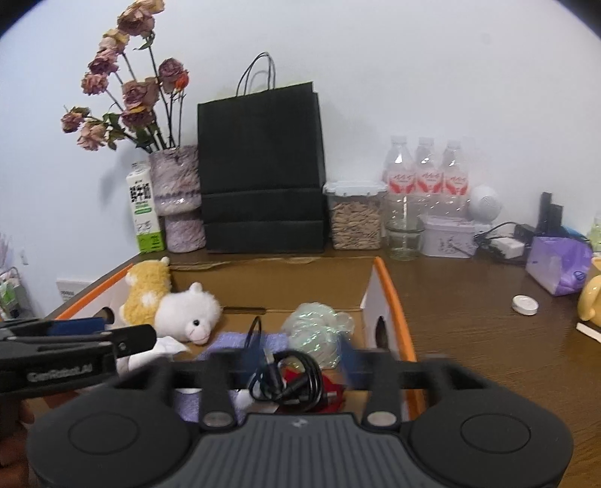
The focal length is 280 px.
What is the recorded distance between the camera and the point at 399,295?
36.5 cm

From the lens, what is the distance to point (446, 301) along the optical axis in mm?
337

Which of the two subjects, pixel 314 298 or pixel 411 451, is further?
pixel 314 298

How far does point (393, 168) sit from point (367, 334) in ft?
1.279

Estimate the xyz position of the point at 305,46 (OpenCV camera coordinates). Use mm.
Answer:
(10, -498, 470)

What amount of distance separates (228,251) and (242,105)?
30.5cm

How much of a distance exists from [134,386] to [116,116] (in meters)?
0.693

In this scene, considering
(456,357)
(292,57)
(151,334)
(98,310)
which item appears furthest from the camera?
(292,57)

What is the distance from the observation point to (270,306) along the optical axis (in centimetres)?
34.6

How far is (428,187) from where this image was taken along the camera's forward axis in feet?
1.678

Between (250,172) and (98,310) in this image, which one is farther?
(250,172)

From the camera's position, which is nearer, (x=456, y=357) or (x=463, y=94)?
(x=456, y=357)

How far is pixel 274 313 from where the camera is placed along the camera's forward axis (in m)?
0.343

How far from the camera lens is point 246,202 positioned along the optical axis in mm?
534

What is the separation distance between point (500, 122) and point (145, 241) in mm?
911

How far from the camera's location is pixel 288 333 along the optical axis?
24.0 cm

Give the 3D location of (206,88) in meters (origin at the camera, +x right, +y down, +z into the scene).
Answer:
(-0.229, -0.442, 0.543)

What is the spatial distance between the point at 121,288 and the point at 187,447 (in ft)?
1.120

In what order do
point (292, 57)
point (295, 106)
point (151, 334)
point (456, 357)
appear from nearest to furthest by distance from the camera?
point (151, 334) < point (456, 357) < point (295, 106) < point (292, 57)

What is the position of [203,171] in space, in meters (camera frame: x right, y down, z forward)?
(-0.201, -0.206, 0.526)

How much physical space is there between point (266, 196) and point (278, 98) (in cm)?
19.3

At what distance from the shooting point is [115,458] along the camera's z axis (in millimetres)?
35

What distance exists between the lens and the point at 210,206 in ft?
1.807
